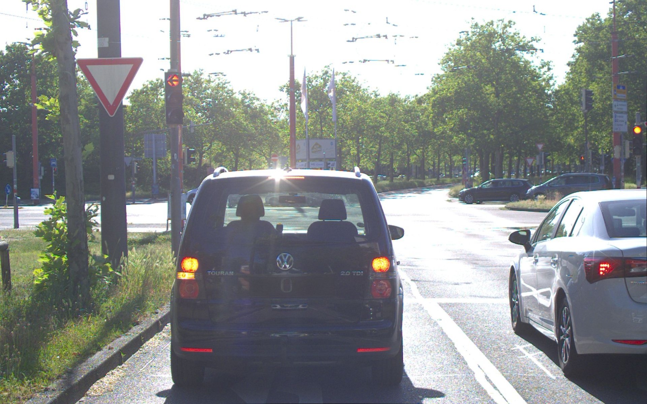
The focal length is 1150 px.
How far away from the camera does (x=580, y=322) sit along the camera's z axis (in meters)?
8.82

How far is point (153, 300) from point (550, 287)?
16.4 feet

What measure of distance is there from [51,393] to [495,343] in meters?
4.96

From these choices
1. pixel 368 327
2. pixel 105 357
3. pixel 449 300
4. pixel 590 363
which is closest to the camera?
pixel 368 327

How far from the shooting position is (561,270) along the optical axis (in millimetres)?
9526

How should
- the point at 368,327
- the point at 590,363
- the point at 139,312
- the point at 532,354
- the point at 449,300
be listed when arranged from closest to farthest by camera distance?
the point at 368,327, the point at 590,363, the point at 532,354, the point at 139,312, the point at 449,300

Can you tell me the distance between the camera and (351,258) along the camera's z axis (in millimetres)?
7989

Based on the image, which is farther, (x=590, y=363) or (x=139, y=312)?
(x=139, y=312)

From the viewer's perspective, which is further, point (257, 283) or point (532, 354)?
point (532, 354)

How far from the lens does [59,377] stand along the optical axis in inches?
323

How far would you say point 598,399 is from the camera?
8219 mm

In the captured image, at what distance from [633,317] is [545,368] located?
4.90 ft

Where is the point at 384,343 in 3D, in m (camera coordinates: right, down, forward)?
(0.44, 1.00, 7.96)

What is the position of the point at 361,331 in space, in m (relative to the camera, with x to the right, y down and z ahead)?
(0.28, 0.92, 7.99)

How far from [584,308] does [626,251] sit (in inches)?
21.7

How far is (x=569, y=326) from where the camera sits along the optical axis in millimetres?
9396

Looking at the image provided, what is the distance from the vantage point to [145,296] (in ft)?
43.5

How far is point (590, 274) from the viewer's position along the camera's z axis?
8.59 meters

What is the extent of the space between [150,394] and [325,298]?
1.51m

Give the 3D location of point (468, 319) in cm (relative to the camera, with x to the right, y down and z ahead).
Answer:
(166, 136, 1301)

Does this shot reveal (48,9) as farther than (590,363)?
Yes

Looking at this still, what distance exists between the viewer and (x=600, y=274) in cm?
839

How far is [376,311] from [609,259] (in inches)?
68.6
